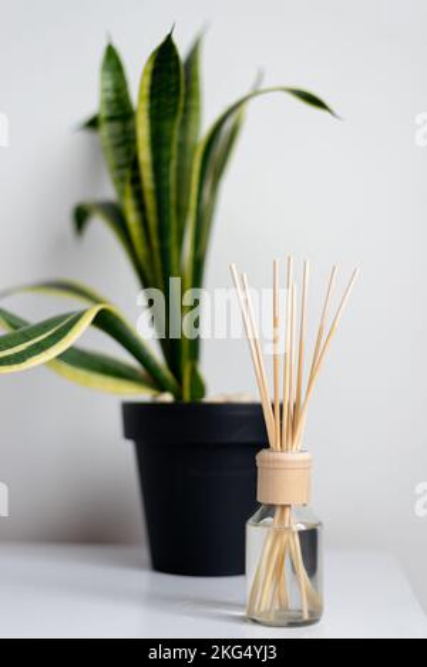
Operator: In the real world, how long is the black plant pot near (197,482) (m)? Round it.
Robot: about 0.13 m
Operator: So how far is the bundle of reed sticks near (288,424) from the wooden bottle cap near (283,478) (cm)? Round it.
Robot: about 4 cm
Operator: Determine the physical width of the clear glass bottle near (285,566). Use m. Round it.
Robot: about 0.05 m
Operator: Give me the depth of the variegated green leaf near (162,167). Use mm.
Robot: about 1069 mm
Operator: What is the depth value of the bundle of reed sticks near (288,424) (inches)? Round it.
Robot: about 35 in
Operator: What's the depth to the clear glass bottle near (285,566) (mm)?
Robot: about 873 mm
